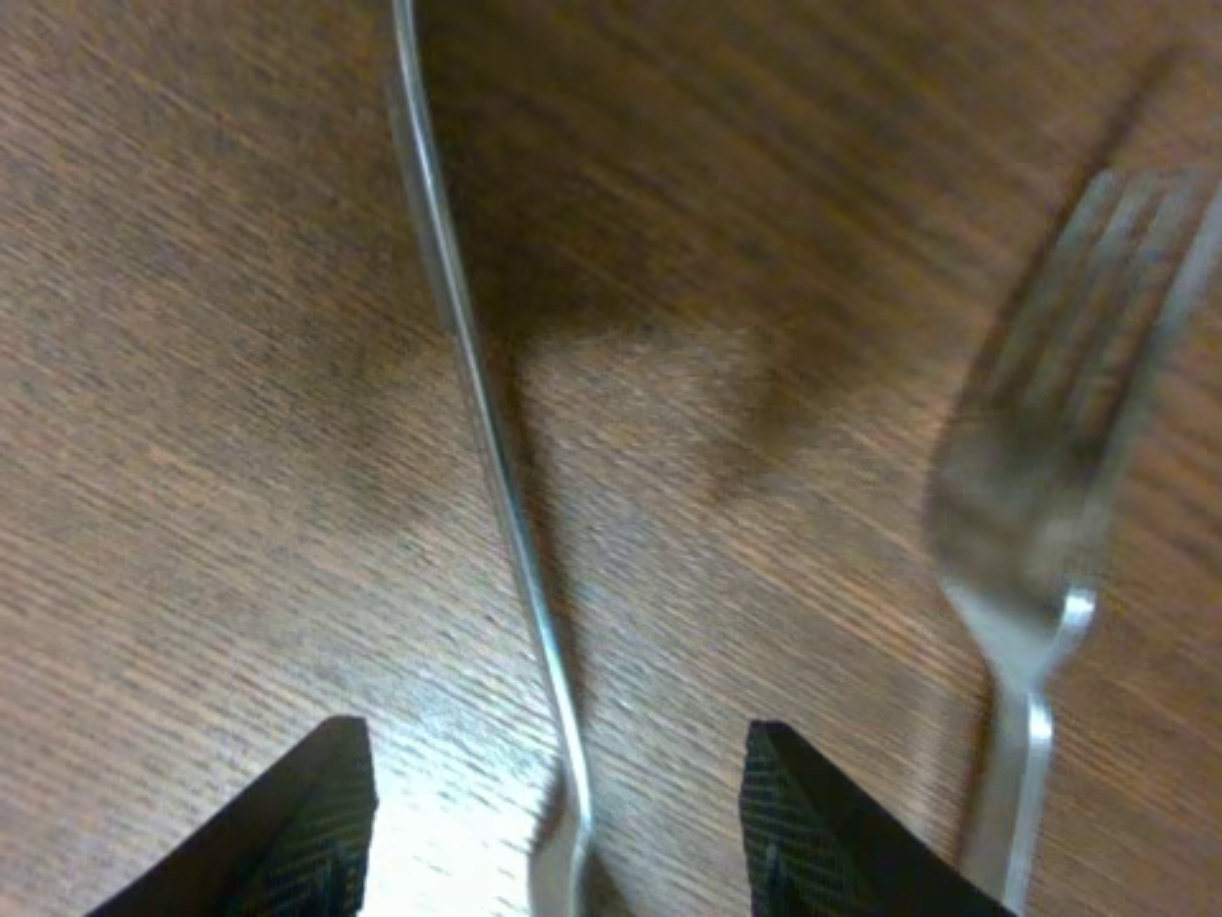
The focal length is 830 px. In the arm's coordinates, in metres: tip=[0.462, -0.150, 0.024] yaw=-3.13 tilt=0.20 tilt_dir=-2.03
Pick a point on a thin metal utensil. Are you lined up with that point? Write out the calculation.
Thin metal utensil: at (1039, 444)
Going straight down, the gripper lands at: (528, 627)
Offset right in the picture ≈ 0.077 m
Offset up in the picture ≈ 0.029 m
Picture right, in the arm's axes = (cos(yaw), sin(yaw)) = (cos(-3.13), sin(-3.13)) = (-1.000, -0.012)
Picture up, in the arm's axes = (-sin(yaw), cos(yaw)) = (0.012, -1.000)
Move = offset right · picture right + offset up · picture up = 0.077 · (-1.000, -0.012) + 0.029 · (0.012, -1.000) = (-0.077, -0.030) m
Goal = tip + move = (0.462, -0.150) + (-0.077, -0.030) = (0.385, -0.180) m
Distance to move = √((-0.077)² + (-0.030)²) = 0.083 m
Lined up (within 0.02 m)? 0.083 ≥ 0.02, so no
